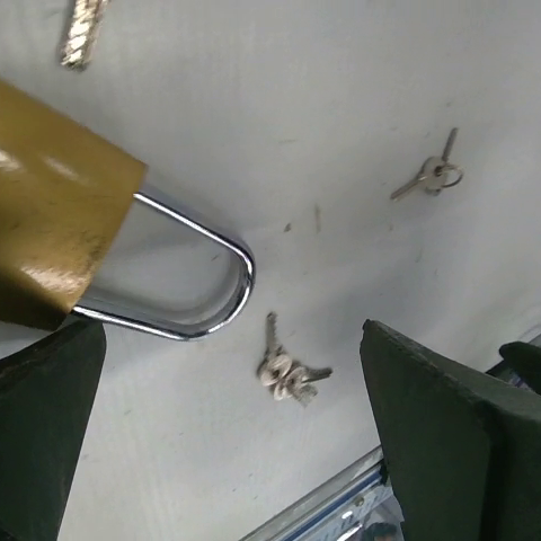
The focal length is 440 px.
[request] Splitting the photo down the middle, which half would be safe to throw away if the padlock is needed, left or right?
[reply] right
[request] Of the right or left border of the picture, which does the padlock sit away from?
[reply] right
